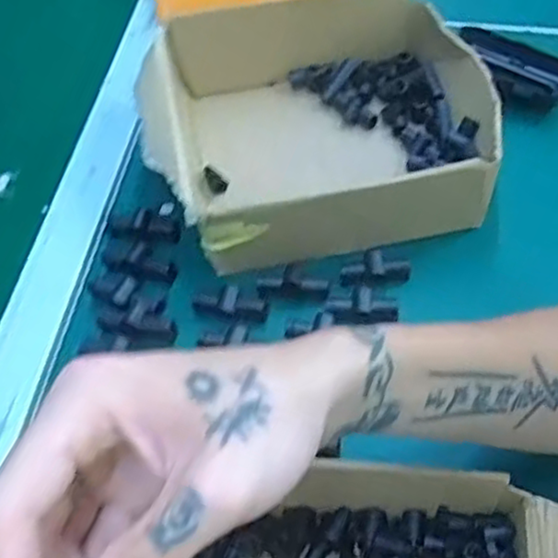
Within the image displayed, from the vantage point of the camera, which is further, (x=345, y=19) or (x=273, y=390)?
(x=345, y=19)

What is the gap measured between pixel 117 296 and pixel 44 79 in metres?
0.434

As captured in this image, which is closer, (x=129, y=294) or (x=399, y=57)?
(x=129, y=294)

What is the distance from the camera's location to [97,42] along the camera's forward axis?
829 mm

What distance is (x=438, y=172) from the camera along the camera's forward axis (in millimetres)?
452

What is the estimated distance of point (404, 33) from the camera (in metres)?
0.570

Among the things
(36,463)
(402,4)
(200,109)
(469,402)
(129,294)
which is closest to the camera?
(36,463)

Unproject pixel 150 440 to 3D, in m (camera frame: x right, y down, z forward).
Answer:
(-0.039, 0.051, 0.222)

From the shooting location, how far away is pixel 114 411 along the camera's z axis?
0.718 feet

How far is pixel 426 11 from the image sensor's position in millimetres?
557

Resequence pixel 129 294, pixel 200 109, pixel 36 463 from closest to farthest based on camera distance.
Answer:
pixel 36 463
pixel 129 294
pixel 200 109

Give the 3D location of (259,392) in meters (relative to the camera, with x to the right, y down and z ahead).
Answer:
(-0.006, 0.037, 0.226)

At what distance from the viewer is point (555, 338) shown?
33.1cm

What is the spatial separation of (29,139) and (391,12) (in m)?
0.454

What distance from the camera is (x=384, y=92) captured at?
0.582 m

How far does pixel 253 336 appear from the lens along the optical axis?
18.41 inches

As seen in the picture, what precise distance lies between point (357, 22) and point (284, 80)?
0.082 metres

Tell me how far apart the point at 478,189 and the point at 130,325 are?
0.252 metres

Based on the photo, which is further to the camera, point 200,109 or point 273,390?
point 200,109

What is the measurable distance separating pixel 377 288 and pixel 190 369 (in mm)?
263

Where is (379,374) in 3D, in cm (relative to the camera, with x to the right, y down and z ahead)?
(3.9, 3.7, 26.2)

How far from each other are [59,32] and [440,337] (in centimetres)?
66.6

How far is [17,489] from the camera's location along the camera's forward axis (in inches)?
8.19
